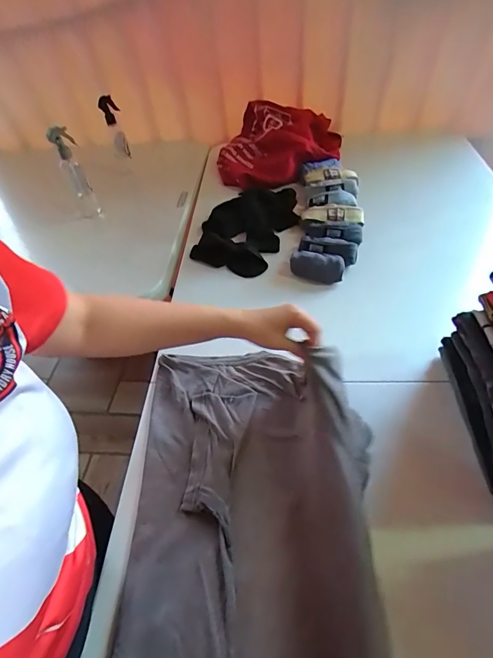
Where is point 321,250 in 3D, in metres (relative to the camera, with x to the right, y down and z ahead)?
(0.146, -0.153, 0.742)

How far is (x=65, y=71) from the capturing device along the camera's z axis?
3.719 ft

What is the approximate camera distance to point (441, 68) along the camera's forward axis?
0.694 m

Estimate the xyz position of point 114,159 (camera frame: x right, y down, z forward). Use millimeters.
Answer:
(-381, -489, 1091)

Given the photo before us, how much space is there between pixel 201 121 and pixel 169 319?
3.243 feet

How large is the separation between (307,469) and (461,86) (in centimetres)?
82.8

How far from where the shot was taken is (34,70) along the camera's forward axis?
1.142 meters

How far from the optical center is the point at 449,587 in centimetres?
44.6

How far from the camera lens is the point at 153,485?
0.490m

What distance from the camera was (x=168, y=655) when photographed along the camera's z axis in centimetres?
37.8

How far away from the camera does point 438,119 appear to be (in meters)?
0.931

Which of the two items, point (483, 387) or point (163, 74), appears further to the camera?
point (163, 74)

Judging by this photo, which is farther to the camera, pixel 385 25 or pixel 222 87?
pixel 222 87

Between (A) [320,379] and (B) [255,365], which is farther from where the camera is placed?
(B) [255,365]

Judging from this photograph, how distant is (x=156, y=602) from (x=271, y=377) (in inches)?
12.46

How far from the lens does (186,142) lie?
118.1 centimetres

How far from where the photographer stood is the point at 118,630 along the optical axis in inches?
15.41

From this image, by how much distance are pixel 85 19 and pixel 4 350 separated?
119.2 centimetres

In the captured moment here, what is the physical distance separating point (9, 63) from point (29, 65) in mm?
60

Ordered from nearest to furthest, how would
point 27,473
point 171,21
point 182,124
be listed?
point 27,473 < point 171,21 < point 182,124

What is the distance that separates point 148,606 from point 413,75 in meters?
0.963

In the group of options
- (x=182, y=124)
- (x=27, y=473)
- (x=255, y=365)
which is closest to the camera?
(x=27, y=473)

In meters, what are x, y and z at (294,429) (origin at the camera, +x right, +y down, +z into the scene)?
(0.068, 0.140, 0.529)
